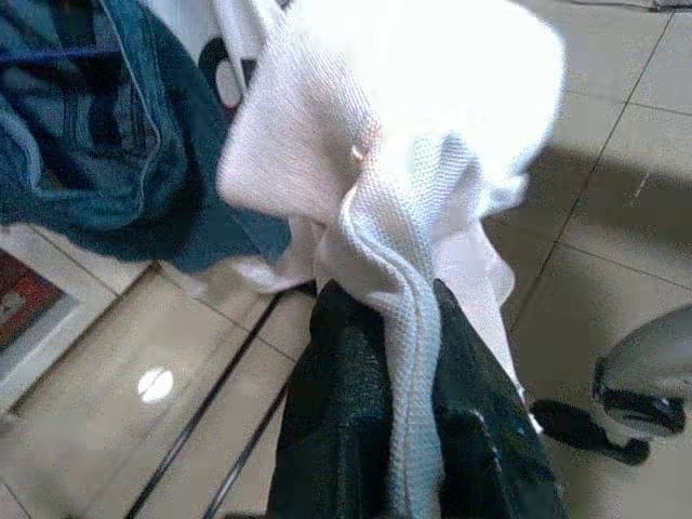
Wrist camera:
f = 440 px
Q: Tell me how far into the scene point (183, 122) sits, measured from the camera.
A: 18.1in.
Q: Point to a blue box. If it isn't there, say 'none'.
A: none
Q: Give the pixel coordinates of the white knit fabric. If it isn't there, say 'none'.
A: (389, 249)
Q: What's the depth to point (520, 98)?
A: 4.0in.
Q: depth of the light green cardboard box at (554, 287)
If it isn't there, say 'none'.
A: none
